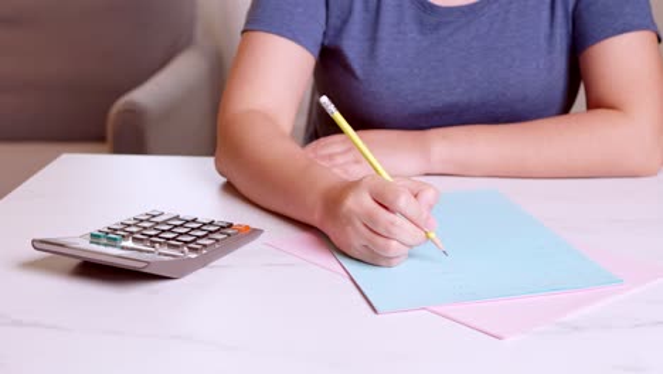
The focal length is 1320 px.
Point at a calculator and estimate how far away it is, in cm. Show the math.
Location: (155, 244)
Edge pixels: (36, 247), (259, 233)
Size in pixels = √((259 - 36)² + (247 - 233)²) = 223 px
Actual size ≈ 18.6 cm
Distance from the camera = focal length · actual size / size in pixels = 1320 · 18.6 / 223 = 110.1 cm
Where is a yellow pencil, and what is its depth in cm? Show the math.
Location: (367, 155)
Edge pixels: (322, 97), (446, 254)
Size in pixels = √((446 - 322)² + (254 - 97)²) = 200 px
Actual size ≈ 17.6 cm
Distance from the camera = focal length · actual size / size in pixels = 1320 · 17.6 / 200 = 116.2 cm
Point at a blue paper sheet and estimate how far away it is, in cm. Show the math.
Location: (479, 259)
Edge pixels: (349, 271), (615, 276)
Size in pixels = √((615 - 349)² + (276 - 271)²) = 266 px
Actual size ≈ 22.1 cm
Distance from the camera = focal length · actual size / size in pixels = 1320 · 22.1 / 266 = 109.7 cm
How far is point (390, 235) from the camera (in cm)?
108.6
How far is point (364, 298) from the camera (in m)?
1.041
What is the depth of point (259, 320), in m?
1.001
